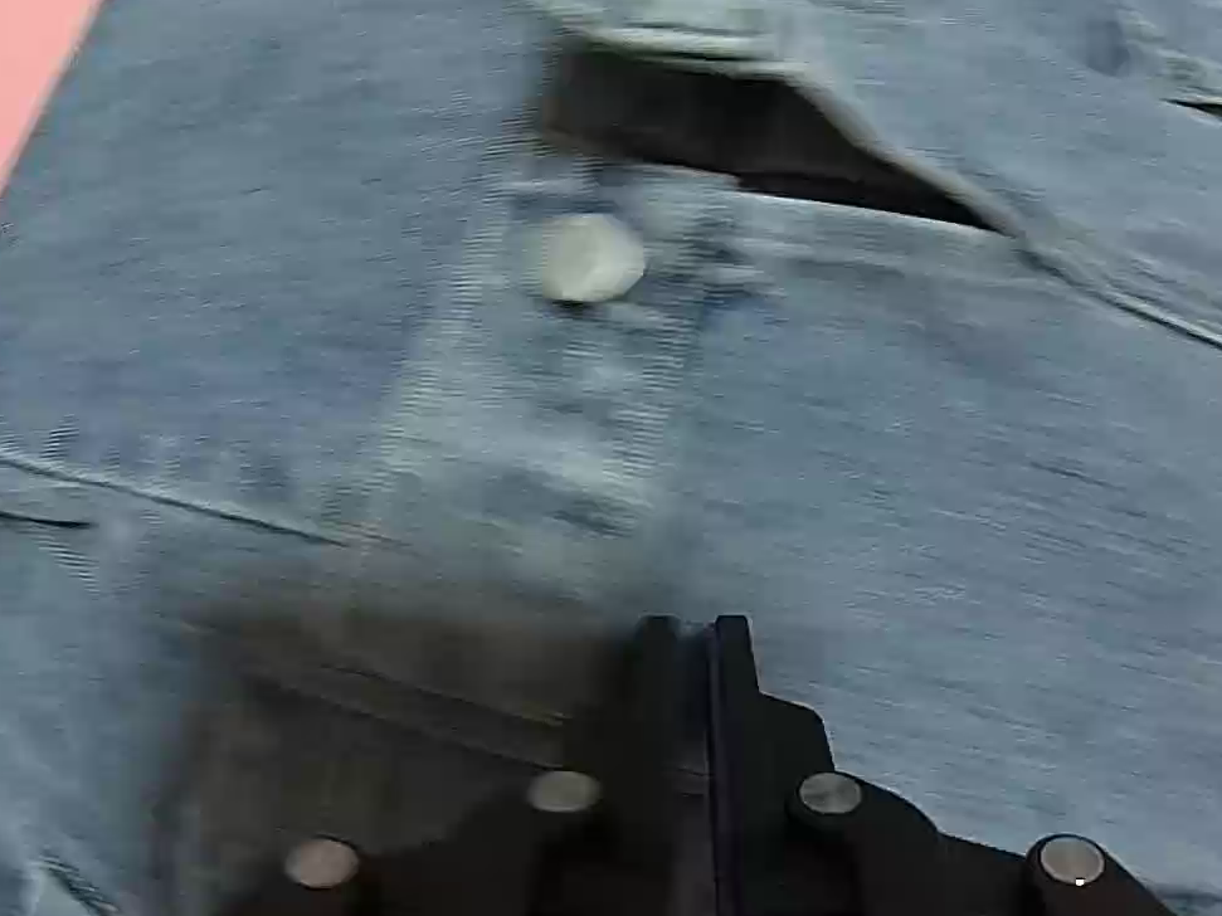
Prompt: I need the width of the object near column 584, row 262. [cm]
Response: approximately 2.0 cm

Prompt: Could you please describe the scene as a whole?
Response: Faded blue denim fills most of the view, with visible seams, a pale round button and a dark opening near the top. A black gripper with round metallic pins reaches in from the bottom, and a pink area is visible in the upper left corner. The image is somewhat blurred.

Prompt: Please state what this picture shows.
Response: The picture shows a close view of a blue denim item with a pale round button, with a black two-fingered gripper at the bottom edge.

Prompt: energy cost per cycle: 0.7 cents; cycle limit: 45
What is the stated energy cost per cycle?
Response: 0.7 cents

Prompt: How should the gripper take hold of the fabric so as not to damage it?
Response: Pinch a fold gently, without tugging.

